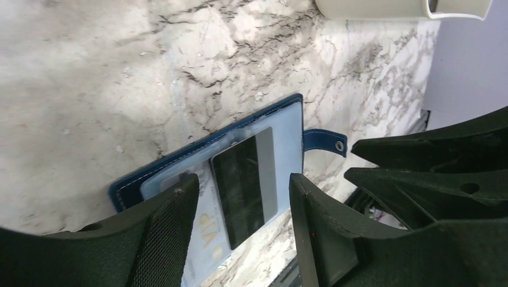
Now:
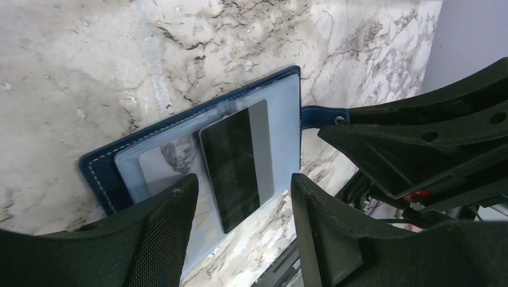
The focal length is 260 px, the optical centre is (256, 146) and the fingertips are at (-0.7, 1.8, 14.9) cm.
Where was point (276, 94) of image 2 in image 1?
[280, 121]
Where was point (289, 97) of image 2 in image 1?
[292, 123]
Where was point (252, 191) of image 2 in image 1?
[257, 209]
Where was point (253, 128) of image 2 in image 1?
[260, 153]
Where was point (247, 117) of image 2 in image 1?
[254, 144]
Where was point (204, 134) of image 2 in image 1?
[216, 161]
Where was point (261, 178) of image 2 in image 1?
[266, 197]
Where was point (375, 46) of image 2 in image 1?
[376, 66]
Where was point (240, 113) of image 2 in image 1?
[248, 140]
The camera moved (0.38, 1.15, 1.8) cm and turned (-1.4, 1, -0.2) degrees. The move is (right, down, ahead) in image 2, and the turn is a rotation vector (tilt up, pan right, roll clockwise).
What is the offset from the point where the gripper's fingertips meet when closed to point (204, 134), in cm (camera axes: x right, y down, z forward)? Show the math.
In image 1: (216, 161)
Lens distortion: small
Without the rotation = (216, 161) rotated by (1.4, -1, 0.2) degrees = (211, 155)
Shift in y = 155 - 134 = 21 px
Pixels from centre = 155 - 146 = 9 px
Depth = (focal length × move down - pixels from centre × move ahead) / shift = (260 × 1.15 - 9 × 1.8) / 21 = (299 - 16.2) / 21 = 282.8 / 21 = 13.5 cm
Right of the camera = (x - centre x) × depth / focal length = (204 - 256) × 13.5 / 260 = -2.7 cm
Down from the camera = (y - centre y) × depth / focal length = (134 - 146) × 13.5 / 260 = -0.6 cm
Offset = (right, down, depth) - fingertips = (-2.7, -0.6, 13.5) - (-0.7, 1.8, 14.9) = (-2.0, -2.4, -1.4) cm
Between the fingers? no
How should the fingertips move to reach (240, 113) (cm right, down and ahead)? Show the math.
In image 1: (248, 140)
Lens distortion: small
Without the rotation = (248, 140) rotated by (1.4, -1, 0.2) degrees = (243, 134)
Shift in y = 134 - 113 = 21 px
Pixels from centre = 134 - 146 = -12 px
Depth = (focal length × move down - pixels from centre × move ahead) / shift = (260 × 1.15 - (-12) × 1.8) / 21 = (299 - (-21.6)) / 21 = 320.6 / 21 = 15.3 cm
Right of the camera = (x - centre x) × depth / focal length = (240 - 256) × 15.3 / 260 = -0.9 cm
Down from the camera = (y - centre y) × depth / focal length = (113 - 146) × 15.3 / 260 = -1.9 cm
Offset = (right, down, depth) - fingertips = (-0.9, -1.9, 15.3) - (-0.7, 1.8, 14.9) = (-0.2, -3.7, 0.4) cm
Between the fingers? no
